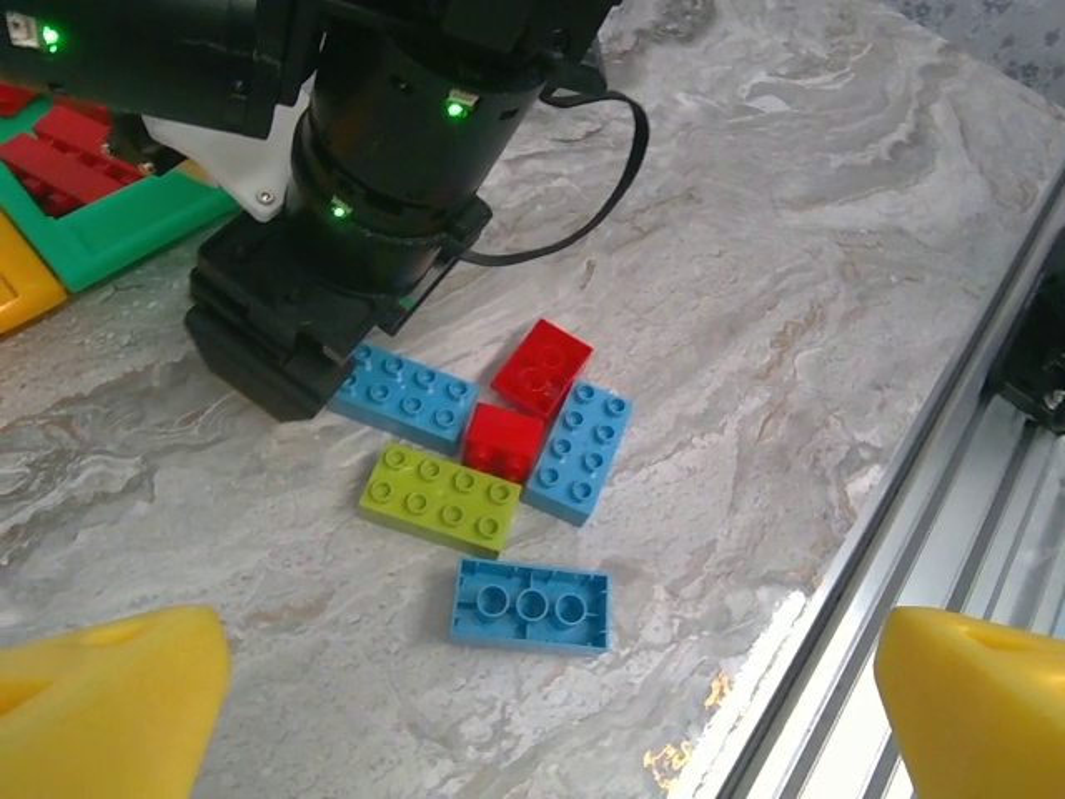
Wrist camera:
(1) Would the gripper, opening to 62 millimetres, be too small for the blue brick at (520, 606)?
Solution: nope
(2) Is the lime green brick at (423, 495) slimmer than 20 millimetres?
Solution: nope
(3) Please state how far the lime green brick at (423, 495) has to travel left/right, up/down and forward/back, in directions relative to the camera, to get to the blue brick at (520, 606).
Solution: 42 millimetres right, 44 millimetres down and 12 millimetres back
